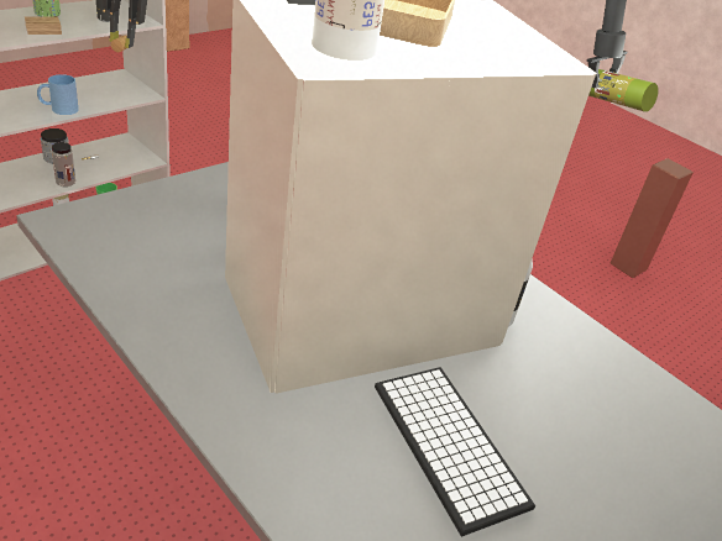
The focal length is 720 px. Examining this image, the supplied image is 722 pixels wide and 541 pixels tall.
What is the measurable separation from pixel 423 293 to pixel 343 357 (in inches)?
6.79

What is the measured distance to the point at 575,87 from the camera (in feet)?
3.364

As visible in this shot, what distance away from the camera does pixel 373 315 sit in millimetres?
1167

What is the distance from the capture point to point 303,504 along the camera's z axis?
1037 millimetres

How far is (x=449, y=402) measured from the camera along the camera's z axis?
1205 millimetres

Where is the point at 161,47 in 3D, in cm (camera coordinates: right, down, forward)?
(-66.0, -74.0, 241.3)

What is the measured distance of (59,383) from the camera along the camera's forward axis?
7.050ft

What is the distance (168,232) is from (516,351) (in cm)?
74.2

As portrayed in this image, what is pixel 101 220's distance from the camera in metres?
1.502

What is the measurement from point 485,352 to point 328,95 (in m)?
0.647

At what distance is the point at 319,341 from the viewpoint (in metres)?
1.156

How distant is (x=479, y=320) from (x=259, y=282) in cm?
40.1

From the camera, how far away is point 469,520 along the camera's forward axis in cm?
102.9

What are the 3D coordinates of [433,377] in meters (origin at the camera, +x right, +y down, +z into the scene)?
(0.127, 0.187, 1.246)

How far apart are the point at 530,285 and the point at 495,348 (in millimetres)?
236

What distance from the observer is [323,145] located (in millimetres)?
926

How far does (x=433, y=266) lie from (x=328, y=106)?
35.8 cm

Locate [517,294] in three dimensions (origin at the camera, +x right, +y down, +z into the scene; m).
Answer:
(0.283, 0.044, 1.280)
